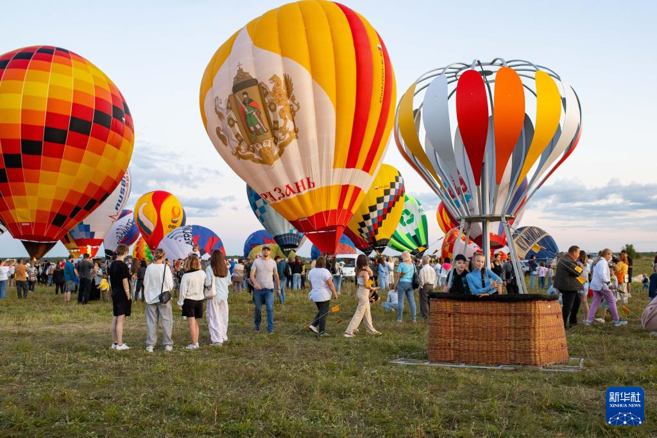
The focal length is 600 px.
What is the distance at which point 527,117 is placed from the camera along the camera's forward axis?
1020 centimetres

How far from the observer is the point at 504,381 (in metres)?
6.35

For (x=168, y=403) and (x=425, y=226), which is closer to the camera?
(x=168, y=403)

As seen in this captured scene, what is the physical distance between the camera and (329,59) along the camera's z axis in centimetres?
1631

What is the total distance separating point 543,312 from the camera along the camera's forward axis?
24.0 ft

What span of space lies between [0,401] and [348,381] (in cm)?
338

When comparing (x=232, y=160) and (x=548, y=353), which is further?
(x=232, y=160)

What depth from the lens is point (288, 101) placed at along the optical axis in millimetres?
16203

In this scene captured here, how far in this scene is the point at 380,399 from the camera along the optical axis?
222 inches

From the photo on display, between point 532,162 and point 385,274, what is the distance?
477 inches

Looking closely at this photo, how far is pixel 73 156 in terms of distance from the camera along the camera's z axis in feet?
60.3

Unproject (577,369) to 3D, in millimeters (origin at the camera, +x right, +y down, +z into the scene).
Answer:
(2909, 1752, 6988)

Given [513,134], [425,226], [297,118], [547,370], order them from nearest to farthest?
1. [547,370]
2. [513,134]
3. [297,118]
4. [425,226]

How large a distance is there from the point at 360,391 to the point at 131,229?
41.5 meters

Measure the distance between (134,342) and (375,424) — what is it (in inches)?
237

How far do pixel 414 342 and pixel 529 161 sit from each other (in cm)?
350

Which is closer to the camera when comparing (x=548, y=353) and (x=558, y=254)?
(x=548, y=353)

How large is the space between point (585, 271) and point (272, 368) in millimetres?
7150

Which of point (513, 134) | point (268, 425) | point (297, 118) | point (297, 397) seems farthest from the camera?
point (297, 118)

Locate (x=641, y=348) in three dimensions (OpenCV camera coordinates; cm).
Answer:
(434, 180, 830)

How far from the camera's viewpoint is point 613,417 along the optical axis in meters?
4.65

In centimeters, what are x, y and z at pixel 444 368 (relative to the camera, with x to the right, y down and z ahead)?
(137, 177, 708)

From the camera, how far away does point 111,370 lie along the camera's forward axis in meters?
7.21
